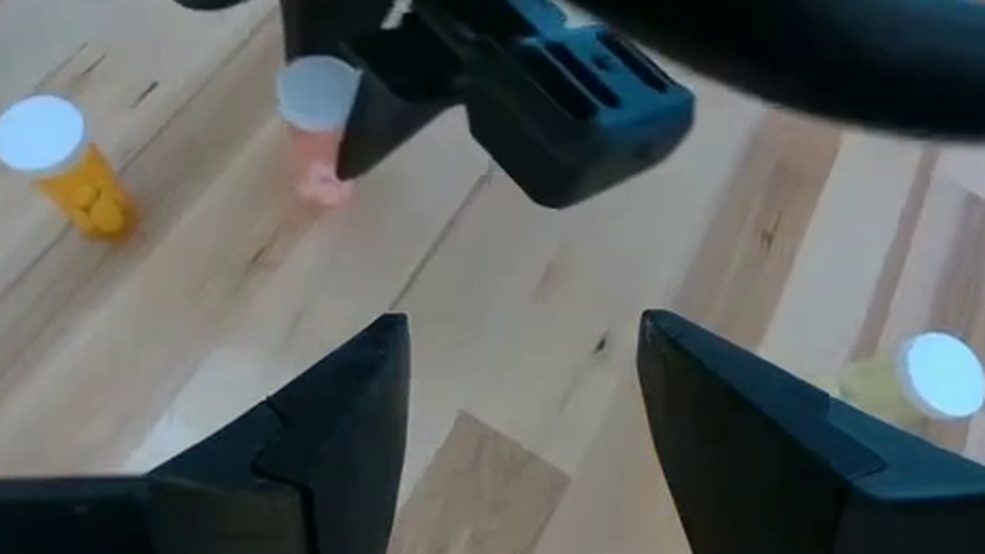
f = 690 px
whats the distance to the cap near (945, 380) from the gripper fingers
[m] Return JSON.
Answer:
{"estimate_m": 0.177}
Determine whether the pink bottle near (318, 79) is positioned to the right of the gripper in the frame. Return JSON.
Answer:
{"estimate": false}
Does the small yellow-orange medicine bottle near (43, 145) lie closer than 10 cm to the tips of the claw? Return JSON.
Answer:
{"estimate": false}
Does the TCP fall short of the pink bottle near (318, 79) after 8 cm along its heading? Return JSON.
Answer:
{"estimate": true}
